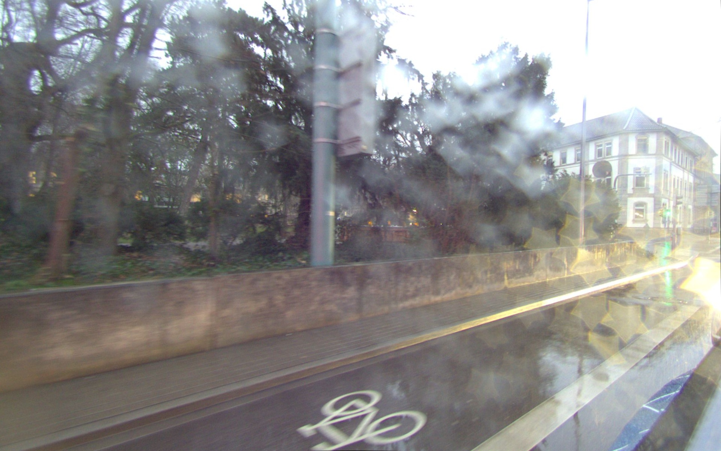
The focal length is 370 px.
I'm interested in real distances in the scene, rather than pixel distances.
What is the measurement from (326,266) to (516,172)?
6703mm

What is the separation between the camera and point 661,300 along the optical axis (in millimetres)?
7636

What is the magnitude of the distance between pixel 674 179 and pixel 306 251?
175 feet

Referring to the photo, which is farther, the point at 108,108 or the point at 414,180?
the point at 414,180

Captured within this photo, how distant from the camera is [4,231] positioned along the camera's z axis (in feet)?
35.3

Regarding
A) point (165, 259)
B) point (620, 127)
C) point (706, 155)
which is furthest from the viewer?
point (706, 155)

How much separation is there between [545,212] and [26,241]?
17480mm

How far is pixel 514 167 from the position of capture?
35.6 feet

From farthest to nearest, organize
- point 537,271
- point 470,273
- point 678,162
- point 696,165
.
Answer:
point 696,165 > point 678,162 > point 537,271 > point 470,273

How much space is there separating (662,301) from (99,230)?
47.9 feet

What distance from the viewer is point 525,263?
28.6 ft

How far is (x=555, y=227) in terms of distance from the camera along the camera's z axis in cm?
1518

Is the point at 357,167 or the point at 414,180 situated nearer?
the point at 414,180

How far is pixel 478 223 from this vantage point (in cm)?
1052

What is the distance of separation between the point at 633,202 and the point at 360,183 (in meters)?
45.1

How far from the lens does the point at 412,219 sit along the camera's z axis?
9.20 m

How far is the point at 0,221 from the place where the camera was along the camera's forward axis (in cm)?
1056

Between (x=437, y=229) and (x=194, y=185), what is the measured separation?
99.8 feet

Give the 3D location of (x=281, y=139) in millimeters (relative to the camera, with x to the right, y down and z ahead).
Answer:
(-1996, -2087, 9974)

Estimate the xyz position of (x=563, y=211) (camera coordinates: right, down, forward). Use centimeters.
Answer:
(839, -37, 1502)

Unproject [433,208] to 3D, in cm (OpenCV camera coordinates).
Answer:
(195, -30, 938)

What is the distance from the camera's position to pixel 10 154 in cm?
750
